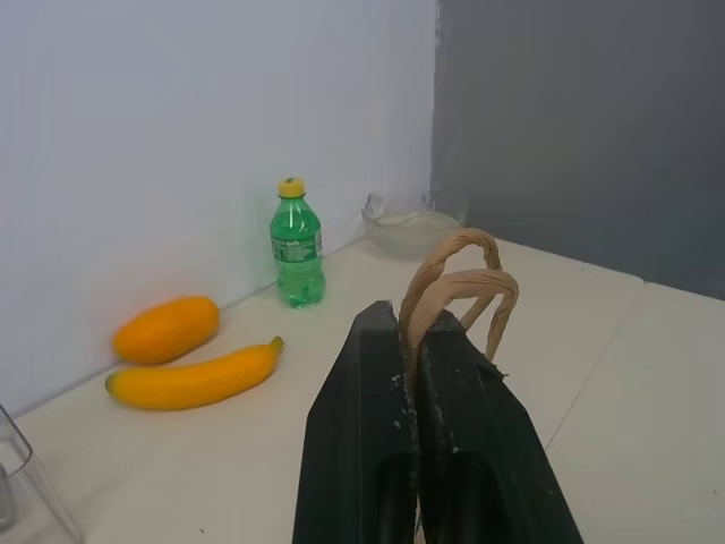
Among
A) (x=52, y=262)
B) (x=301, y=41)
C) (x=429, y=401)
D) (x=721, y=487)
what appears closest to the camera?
(x=429, y=401)

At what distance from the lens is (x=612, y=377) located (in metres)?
0.44

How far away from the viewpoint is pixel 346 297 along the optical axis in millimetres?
603

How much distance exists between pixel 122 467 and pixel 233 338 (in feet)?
0.61

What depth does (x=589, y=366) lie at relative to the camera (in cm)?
45.9

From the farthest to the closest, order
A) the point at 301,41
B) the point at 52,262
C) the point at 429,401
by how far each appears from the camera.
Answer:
the point at 301,41 > the point at 52,262 > the point at 429,401

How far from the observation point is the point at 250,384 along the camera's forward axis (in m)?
0.45

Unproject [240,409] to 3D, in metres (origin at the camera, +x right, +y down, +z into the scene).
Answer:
(-0.115, 0.130, 0.425)

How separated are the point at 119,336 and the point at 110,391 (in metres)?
0.07

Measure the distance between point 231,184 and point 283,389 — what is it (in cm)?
25.2

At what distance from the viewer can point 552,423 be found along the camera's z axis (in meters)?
0.40

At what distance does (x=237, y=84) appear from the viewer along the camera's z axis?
50.5 centimetres

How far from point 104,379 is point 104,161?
22.4 cm

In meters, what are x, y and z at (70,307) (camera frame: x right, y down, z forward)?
(-0.284, 0.033, 0.434)

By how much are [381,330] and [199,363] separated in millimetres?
406

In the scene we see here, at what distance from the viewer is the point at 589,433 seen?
38.3 centimetres

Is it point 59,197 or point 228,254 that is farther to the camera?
point 228,254

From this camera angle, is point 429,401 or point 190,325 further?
point 190,325

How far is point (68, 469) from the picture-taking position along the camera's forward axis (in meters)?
0.37

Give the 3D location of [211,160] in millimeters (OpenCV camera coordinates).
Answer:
(-170, -129, 506)

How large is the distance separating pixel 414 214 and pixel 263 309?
0.34 meters

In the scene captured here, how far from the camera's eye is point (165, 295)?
50.7 cm
